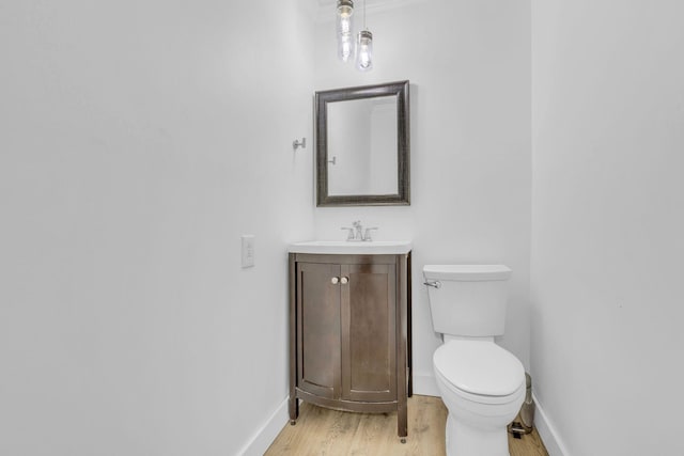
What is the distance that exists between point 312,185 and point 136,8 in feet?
4.57

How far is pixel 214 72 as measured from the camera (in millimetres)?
1169

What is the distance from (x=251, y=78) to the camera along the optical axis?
142cm

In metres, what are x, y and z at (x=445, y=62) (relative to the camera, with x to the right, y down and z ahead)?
(0.62, -1.00, 1.99)

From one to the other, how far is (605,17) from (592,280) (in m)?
0.83

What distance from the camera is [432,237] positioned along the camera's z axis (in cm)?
201

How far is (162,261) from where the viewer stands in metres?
0.94

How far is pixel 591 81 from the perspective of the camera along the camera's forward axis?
1114 mm

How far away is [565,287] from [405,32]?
5.59 ft

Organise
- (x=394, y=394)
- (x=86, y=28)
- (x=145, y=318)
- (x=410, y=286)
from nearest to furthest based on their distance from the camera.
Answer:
(x=86, y=28) < (x=145, y=318) < (x=394, y=394) < (x=410, y=286)

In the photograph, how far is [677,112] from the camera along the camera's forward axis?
73 cm

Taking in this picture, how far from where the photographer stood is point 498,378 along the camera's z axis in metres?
1.24

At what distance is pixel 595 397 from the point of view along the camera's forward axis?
42.1 inches

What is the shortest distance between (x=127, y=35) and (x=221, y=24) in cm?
47

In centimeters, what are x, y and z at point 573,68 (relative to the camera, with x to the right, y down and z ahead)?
(89, -61, 127)

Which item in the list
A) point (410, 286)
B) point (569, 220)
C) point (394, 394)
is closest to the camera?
point (569, 220)

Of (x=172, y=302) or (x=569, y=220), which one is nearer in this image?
(x=172, y=302)

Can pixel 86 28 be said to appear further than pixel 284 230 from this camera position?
No

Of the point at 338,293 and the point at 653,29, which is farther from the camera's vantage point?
the point at 338,293

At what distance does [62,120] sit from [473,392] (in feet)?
4.68

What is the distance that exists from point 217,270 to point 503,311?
139 cm

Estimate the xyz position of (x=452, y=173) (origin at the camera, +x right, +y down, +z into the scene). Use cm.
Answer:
(66, -33, 198)

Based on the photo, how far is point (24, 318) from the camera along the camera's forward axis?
63 centimetres
